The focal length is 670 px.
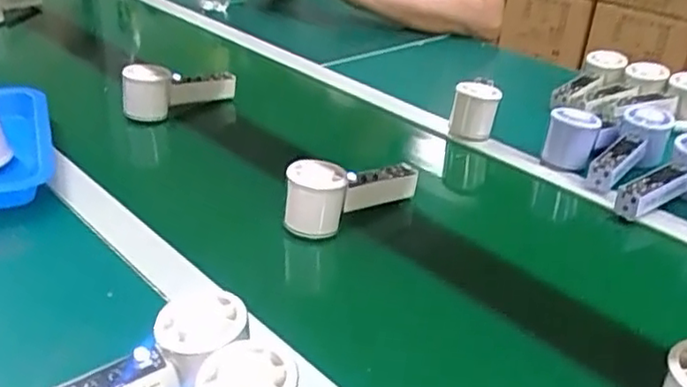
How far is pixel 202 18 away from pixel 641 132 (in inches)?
35.10

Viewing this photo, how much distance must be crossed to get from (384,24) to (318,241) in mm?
913

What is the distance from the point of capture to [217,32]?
133.0 centimetres

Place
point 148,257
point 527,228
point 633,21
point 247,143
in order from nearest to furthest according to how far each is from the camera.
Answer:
point 148,257
point 527,228
point 247,143
point 633,21

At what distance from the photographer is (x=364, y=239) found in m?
0.674

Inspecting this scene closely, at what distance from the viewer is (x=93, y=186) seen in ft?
2.274

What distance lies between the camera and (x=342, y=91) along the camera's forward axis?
1067mm

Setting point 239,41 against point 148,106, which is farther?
point 239,41

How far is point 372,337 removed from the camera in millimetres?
682

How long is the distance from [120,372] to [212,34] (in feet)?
3.384

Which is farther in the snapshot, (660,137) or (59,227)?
(660,137)

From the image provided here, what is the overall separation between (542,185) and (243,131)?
0.417 meters

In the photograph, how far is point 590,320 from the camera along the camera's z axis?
25.12 inches

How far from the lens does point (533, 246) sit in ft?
2.802

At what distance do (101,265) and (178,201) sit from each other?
0.419 metres

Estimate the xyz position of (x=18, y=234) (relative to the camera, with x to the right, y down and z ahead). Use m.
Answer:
(-0.295, 0.037, 0.612)

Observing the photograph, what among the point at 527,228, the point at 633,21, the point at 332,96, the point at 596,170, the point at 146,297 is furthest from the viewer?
the point at 633,21

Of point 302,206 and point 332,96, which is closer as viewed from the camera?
point 302,206

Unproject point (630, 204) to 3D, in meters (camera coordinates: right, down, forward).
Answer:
(0.296, 0.011, 0.694)

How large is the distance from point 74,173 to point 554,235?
0.569 meters

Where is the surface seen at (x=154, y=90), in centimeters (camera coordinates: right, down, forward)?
(-24.3, -13.2, 86.8)

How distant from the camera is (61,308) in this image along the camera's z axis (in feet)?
1.714

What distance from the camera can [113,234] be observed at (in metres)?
0.628
